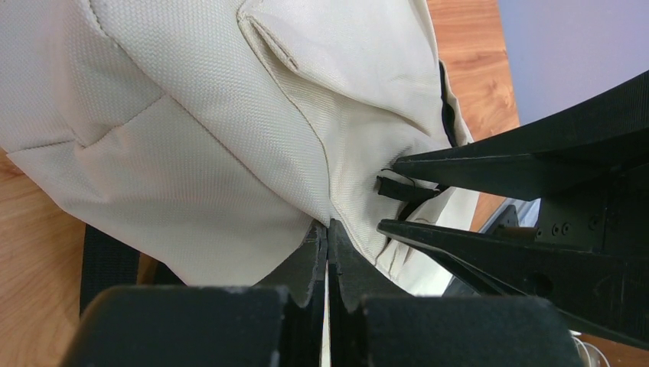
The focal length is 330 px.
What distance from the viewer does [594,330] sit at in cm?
9.5

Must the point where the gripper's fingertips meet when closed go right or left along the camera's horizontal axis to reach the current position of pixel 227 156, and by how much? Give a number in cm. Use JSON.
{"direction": "left", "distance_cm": 3.4}

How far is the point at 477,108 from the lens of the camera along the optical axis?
54.3 centimetres

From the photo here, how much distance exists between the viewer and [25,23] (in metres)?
0.128

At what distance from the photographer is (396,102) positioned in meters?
0.173

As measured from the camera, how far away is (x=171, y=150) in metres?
0.111

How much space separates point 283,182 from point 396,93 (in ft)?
0.298

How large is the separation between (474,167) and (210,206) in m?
0.116

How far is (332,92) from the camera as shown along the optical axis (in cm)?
13.7

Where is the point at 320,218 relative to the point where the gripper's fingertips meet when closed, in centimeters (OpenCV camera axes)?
(-0.3, -0.5, -1.8)

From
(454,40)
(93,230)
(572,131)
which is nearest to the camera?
(572,131)

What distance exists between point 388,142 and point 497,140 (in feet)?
0.176

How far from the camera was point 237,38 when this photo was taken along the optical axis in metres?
0.103

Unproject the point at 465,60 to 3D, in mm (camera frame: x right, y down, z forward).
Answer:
(216, -201, 525)

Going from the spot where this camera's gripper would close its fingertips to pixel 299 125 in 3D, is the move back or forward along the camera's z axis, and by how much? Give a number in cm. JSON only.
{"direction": "back", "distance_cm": 2.8}

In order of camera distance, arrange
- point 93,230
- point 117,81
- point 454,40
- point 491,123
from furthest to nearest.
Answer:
point 491,123
point 454,40
point 93,230
point 117,81

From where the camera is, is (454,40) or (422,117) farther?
(454,40)

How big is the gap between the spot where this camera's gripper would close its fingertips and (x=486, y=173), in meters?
0.078

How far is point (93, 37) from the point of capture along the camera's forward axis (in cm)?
8.8

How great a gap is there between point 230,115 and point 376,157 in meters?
0.086

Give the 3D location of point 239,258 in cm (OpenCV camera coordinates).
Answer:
(-4.0, 3.2, 14.6)

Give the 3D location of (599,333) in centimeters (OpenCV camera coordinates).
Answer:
(7.8, 4.3, 9.4)

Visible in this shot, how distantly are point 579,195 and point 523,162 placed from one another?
1.27 inches

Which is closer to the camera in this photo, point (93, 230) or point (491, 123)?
point (93, 230)

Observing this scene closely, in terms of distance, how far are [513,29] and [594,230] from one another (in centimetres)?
69.1

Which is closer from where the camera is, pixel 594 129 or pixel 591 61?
pixel 594 129

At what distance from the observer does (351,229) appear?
0.540 feet
